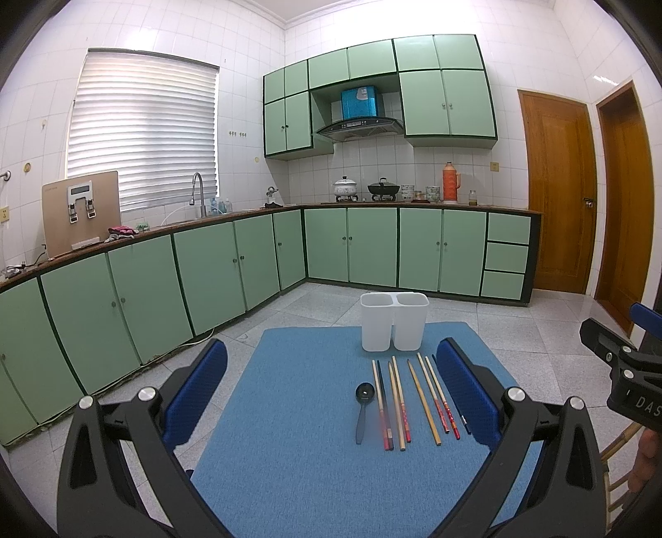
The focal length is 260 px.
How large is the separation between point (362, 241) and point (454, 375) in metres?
2.136

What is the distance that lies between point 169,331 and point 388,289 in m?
1.756

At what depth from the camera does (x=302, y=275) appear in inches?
98.40

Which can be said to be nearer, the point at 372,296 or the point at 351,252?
the point at 372,296

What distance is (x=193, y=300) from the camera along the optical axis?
1422 millimetres

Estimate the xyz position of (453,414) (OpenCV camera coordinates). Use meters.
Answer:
(0.206, 0.244, 0.350)

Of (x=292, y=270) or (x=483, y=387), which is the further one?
(x=292, y=270)

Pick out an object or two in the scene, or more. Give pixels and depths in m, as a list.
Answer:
- blue-covered table (298, 476): 0.267 m
- black spoon (363, 409): 0.392 m
- white two-compartment holder (393, 321): 0.545 m

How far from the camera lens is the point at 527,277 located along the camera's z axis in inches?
62.52

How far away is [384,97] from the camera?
216.3cm

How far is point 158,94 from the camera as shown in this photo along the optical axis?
1.299 m

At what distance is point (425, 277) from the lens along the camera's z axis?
6.613 ft

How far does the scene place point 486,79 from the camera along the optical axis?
1323 millimetres

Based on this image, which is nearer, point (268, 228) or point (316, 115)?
point (268, 228)

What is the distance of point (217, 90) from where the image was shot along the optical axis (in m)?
1.798

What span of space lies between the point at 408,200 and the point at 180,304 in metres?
1.865

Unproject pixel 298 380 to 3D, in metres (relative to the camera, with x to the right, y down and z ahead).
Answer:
(-0.068, 0.219, 0.479)

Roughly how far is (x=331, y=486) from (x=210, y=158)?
7.849 ft
